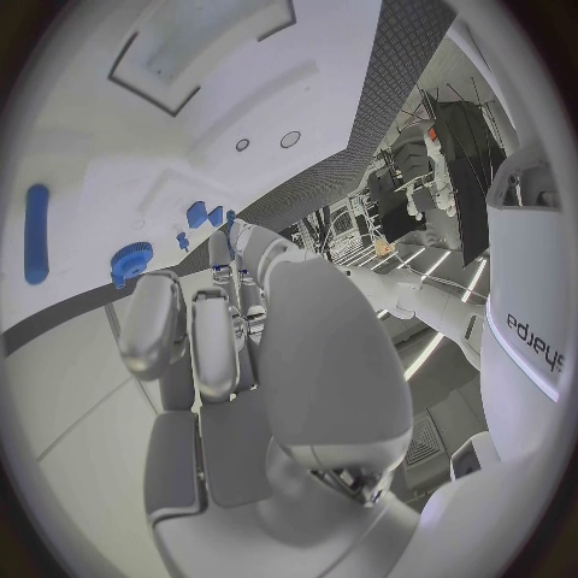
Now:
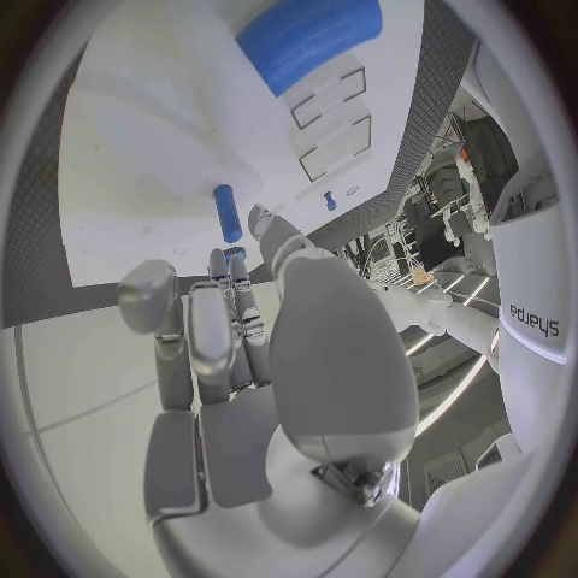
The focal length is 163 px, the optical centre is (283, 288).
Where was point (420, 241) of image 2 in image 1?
[383, 214]
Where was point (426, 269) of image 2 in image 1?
[388, 240]
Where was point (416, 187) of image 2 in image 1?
[380, 161]
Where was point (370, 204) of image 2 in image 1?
[327, 174]
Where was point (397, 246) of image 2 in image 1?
[360, 218]
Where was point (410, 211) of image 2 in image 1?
[373, 184]
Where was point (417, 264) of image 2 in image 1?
[379, 236]
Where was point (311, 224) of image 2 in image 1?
[249, 202]
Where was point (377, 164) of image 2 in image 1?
[334, 118]
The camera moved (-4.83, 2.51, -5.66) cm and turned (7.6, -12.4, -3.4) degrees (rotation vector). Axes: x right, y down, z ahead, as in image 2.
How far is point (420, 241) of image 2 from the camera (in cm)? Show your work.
In image 1: (383, 214)
Lens distortion: too large to triangulate
Estimated depth ~ 188.8 cm
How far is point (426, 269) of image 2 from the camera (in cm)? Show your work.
In image 1: (388, 240)
Lens distortion: too large to triangulate
Estimated depth ~ 191.0 cm
